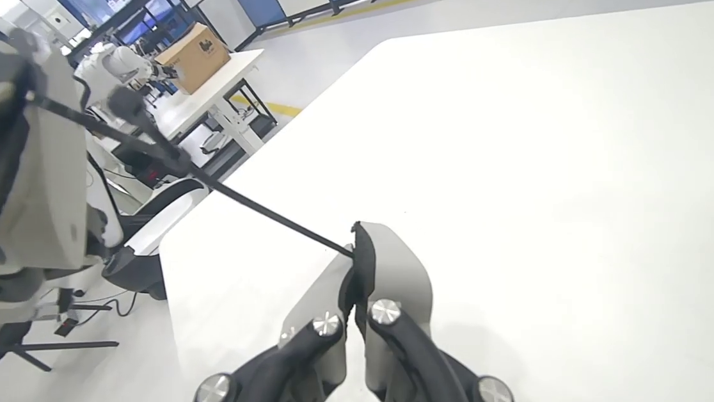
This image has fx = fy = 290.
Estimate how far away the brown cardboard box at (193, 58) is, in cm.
161.5
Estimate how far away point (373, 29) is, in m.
2.46
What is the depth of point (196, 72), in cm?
159.4
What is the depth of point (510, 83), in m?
0.31
